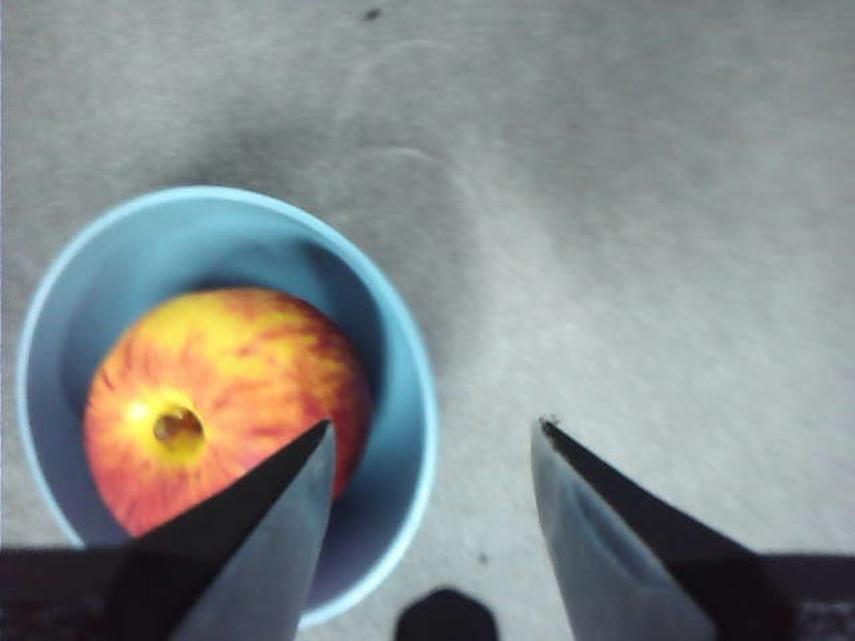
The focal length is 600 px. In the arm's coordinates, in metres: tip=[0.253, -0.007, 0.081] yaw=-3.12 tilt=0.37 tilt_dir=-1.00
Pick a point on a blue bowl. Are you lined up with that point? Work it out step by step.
Blue bowl: at (402, 402)
Going straight down, the gripper lands at: (480, 381)
Gap right in the image: about -0.018 m
Gap up in the image: about -0.001 m
Image right, in the arm's axes = (cos(yaw), sin(yaw)) = (cos(-3.12), sin(-3.12)) = (-1.000, -0.022)
Image up, in the arm's axes = (-sin(yaw), cos(yaw)) = (0.022, -1.000)
Move = gap right * image right + gap up * image up = -0.018 * (-1.000, -0.022) + (-0.001) * (0.022, -1.000) = (0.018, 0.001) m
Target = tip + move = (0.253, -0.007) + (0.018, 0.001) = (0.271, -0.006) m
Distance to move = sqrt(0.018^2 + 0.001^2) = 0.018 m
Lined up (within 0.02 m)? 0.018 < 0.02, so yes
